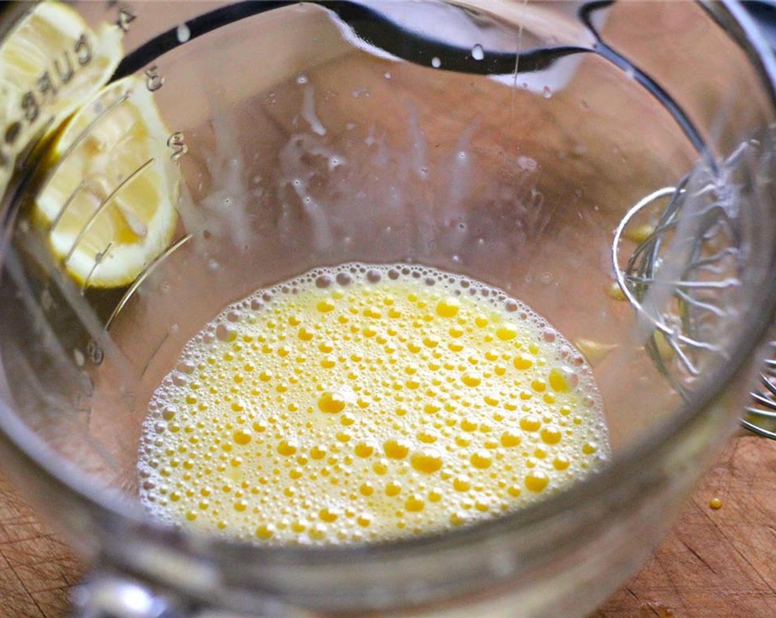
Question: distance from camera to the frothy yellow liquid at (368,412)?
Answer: ~41.0 centimeters

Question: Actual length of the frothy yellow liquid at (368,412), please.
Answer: ~12.2 centimeters

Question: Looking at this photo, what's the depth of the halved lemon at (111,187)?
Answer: ~40.9 centimeters

